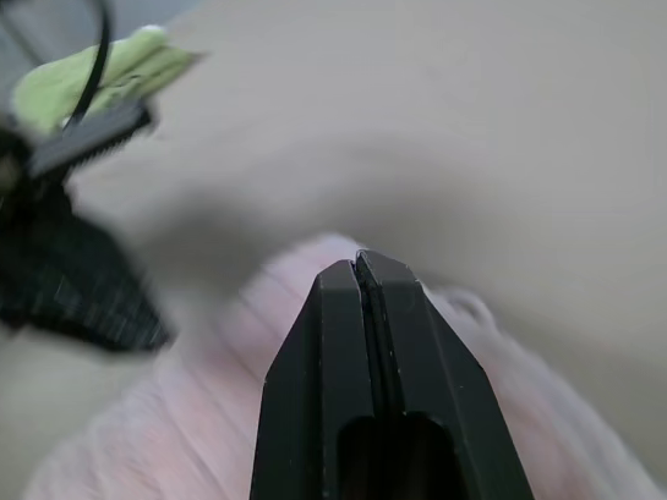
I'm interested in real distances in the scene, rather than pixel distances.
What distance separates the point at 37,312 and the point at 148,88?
0.430 m

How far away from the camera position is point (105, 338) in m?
0.103

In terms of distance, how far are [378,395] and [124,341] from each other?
2.50 inches

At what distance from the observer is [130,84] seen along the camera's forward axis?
0.469 metres

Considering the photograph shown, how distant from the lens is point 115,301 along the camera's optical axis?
4.27 inches

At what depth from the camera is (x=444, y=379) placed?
0.063 metres

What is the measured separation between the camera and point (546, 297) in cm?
16.1

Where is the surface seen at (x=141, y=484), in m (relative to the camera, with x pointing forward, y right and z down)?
(0.124, -0.050, 0.062)

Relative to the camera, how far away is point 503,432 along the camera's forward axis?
6.1cm

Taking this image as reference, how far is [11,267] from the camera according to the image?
0.394 feet

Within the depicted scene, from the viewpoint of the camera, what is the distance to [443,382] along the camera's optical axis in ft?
0.206

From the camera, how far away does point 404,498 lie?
0.207 feet

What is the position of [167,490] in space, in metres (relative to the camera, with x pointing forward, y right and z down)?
(0.121, -0.042, 0.061)

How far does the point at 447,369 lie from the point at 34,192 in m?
0.134

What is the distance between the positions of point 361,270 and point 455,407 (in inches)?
1.31

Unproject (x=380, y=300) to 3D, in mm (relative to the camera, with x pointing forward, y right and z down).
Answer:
(75, 7, 8)

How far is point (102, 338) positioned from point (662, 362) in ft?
0.477
